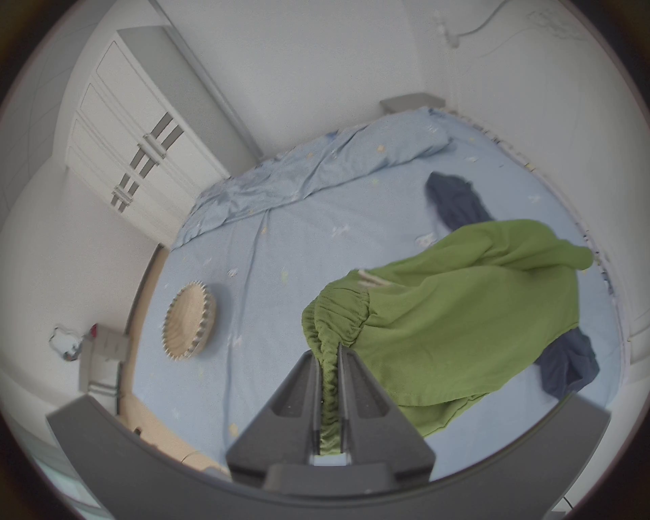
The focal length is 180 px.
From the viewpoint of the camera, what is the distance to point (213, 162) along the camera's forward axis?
1.002m

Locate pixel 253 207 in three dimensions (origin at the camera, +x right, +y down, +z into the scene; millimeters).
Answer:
(-314, -234, 723)

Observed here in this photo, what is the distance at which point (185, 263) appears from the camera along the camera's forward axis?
30.65 inches

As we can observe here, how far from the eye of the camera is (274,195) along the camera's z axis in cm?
67.8

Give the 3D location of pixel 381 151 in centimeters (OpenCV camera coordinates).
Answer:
(20.3, -38.7, 54.4)

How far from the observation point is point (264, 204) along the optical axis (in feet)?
2.285

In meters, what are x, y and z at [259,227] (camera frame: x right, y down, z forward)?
(-0.252, -0.126, 0.647)

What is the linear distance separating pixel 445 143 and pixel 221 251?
37.94 inches

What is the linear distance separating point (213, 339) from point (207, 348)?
0.038 m

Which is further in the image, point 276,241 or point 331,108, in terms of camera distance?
point 331,108

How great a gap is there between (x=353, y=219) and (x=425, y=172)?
29.9 centimetres

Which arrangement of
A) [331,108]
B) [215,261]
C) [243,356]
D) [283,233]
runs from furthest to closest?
[331,108]
[215,261]
[283,233]
[243,356]

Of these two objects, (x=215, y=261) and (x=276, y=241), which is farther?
(x=215, y=261)

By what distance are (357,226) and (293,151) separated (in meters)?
0.587

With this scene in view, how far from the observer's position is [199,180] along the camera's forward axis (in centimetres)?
110.4

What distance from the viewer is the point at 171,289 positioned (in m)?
0.721

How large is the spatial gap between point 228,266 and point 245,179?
56.4 centimetres

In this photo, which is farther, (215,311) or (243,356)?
(215,311)

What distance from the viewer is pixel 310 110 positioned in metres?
1.137

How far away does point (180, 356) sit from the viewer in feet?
1.224

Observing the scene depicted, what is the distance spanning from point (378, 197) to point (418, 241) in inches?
7.88

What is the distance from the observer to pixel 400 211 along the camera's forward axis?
44.8 centimetres

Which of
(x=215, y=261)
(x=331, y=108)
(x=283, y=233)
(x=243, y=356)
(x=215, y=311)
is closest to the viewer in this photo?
(x=243, y=356)
